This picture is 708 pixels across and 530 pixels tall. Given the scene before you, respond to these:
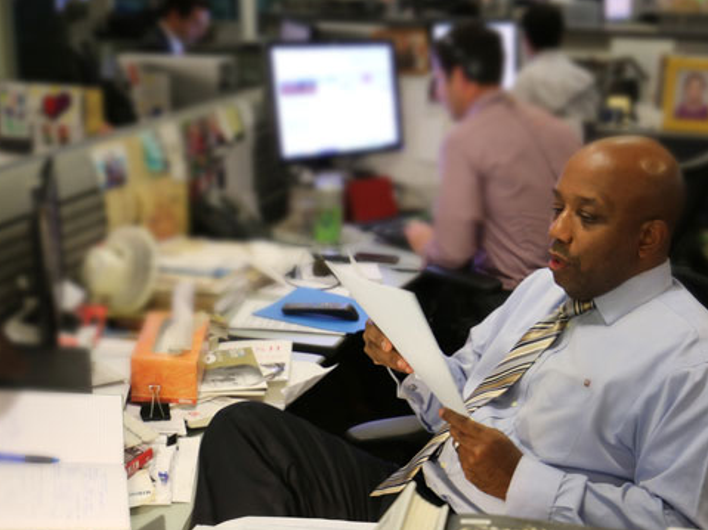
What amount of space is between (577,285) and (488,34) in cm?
173

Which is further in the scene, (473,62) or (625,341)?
(473,62)

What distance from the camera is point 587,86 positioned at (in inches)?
146

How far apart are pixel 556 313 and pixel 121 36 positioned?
4.35 meters

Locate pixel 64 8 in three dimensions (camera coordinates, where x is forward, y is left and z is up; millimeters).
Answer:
(6237, 1738, 1547)

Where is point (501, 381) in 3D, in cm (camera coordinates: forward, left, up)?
(106, -16, -13)

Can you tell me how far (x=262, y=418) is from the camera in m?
1.10

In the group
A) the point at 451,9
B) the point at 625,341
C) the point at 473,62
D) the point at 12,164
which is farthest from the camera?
the point at 451,9

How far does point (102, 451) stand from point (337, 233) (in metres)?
1.47

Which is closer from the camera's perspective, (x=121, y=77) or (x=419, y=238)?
(x=419, y=238)

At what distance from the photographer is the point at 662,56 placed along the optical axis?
3479 mm

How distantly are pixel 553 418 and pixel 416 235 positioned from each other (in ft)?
2.87

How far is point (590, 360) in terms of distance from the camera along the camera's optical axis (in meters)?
1.02

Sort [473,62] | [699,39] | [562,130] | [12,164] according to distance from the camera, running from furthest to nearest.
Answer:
[699,39] > [473,62] > [562,130] > [12,164]

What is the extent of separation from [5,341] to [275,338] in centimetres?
43

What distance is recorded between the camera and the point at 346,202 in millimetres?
2859

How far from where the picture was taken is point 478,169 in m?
1.91

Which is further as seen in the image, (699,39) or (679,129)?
(699,39)

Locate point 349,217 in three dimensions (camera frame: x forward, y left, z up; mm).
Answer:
(2830, 10, 133)

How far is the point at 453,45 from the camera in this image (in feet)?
8.53

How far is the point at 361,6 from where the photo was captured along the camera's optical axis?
4670 mm

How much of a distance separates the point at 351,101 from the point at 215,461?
6.59ft

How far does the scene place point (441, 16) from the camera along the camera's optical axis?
4896mm
